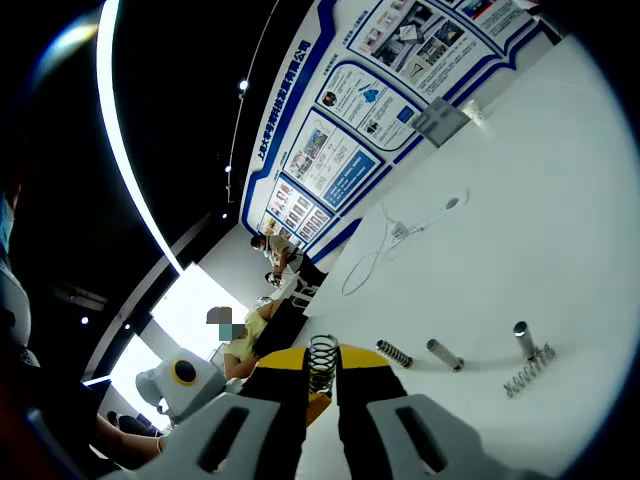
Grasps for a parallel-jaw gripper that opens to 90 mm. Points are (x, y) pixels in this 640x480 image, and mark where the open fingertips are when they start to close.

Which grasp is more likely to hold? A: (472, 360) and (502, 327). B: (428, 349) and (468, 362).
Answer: B

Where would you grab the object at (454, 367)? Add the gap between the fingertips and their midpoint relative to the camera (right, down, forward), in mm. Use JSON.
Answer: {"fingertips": [[444, 377], [448, 336]], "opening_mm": 47, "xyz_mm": [119, 105, 158]}

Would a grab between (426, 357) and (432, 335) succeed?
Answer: No

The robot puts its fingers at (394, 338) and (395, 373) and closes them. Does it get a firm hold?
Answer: Yes

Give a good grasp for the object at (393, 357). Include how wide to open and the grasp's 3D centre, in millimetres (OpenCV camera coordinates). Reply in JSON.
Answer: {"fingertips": [[391, 364], [400, 345]], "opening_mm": 26, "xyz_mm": [88, 131, 223]}

